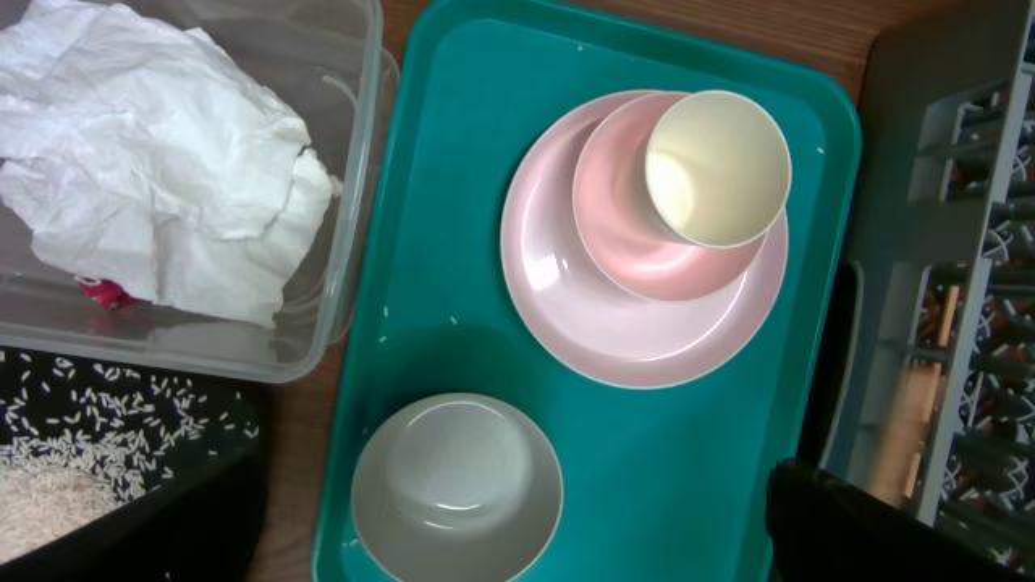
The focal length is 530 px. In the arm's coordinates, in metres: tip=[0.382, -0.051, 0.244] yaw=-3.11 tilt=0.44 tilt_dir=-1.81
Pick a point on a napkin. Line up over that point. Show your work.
Napkin: pixel (162, 146)
Where the gripper would land: (470, 332)
Offset right in the picture ≈ -0.162 m
Offset up in the picture ≈ 0.103 m
Picture right, in the arm's axes = (cos(yaw), sin(yaw)) = (cos(-3.11), sin(-3.11)) = (-1.000, -0.032)
Picture up, in the arm's axes = (-sin(yaw), cos(yaw)) = (0.032, -1.000)
Move = offset right × picture right + offset up × picture up = -0.162 × (-1.000, -0.032) + 0.103 × (0.032, -1.000) = (0.165, -0.098) m
Target = tip + move = (0.382, -0.051) + (0.165, -0.098) = (0.547, -0.149) m
Length of the move = √(0.165² + (-0.098)²) = 0.192 m
Already lined up (within 0.02 m)? 0.192 ≥ 0.02, so no
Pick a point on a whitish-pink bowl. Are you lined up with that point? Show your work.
Whitish-pink bowl: pixel (639, 241)
Where the gripper would land: (470, 332)
Offset right in the picture ≈ 0.108 m
Offset up in the picture ≈ 0.059 m
Picture right, in the arm's axes = (cos(yaw), sin(yaw)) = (cos(-3.11), sin(-3.11)) = (-1.000, -0.032)
Picture up, in the arm's axes = (-sin(yaw), cos(yaw)) = (0.032, -1.000)
Move = offset right × picture right + offset up × picture up = 0.108 × (-1.000, -0.032) + 0.059 × (0.032, -1.000) = (-0.106, -0.062) m
Target = tip + move = (0.382, -0.051) + (-0.106, -0.062) = (0.276, -0.113) m
Length of the move = √((-0.106)² + (-0.062)²) = 0.123 m
Lined up (within 0.02 m)? 0.123 ≥ 0.02, so no
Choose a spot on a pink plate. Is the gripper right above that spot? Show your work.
Pink plate: pixel (568, 307)
Where the gripper would land: (470, 332)
Offset right in the picture ≈ 0.064 m
Offset up in the picture ≈ 0.016 m
Picture right, in the arm's axes = (cos(yaw), sin(yaw)) = (cos(-3.11), sin(-3.11)) = (-1.000, -0.032)
Picture up, in the arm's axes = (-sin(yaw), cos(yaw)) = (0.032, -1.000)
Move = offset right × picture right + offset up × picture up = 0.064 × (-1.000, -0.032) + 0.016 × (0.032, -1.000) = (-0.063, -0.018) m
Target = tip + move = (0.382, -0.051) + (-0.063, -0.018) = (0.319, -0.069) m
Length of the move = √((-0.063)² + (-0.018)²) = 0.066 m
Lined up (within 0.02 m)? 0.066 ≥ 0.02, so no
